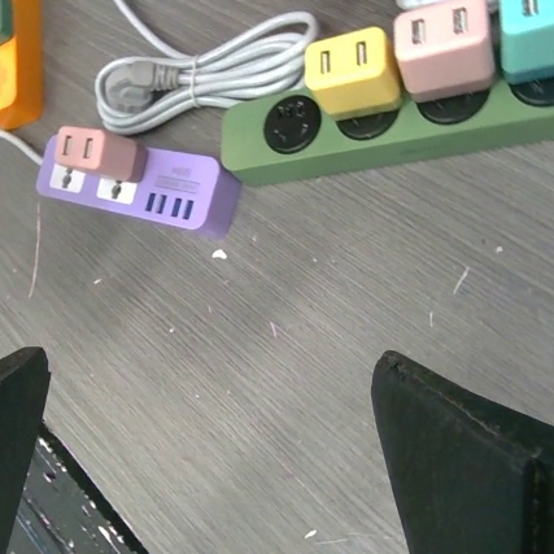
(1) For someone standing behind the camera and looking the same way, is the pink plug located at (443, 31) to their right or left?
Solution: right
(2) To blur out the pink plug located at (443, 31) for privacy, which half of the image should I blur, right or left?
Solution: right
